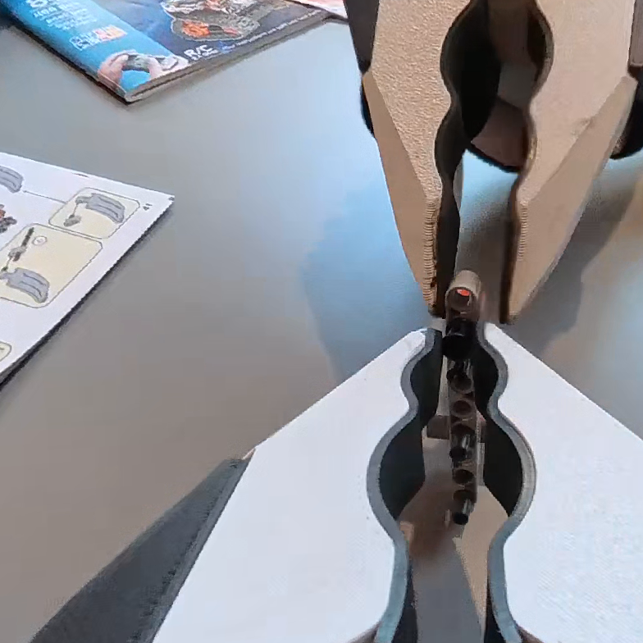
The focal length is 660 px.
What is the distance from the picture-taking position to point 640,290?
23.2 centimetres

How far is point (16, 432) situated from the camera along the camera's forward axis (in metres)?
0.23

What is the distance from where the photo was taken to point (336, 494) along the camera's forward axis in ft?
0.29

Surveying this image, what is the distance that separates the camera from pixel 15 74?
370 mm

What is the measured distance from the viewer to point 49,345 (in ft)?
0.81

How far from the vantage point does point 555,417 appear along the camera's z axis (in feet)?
0.32
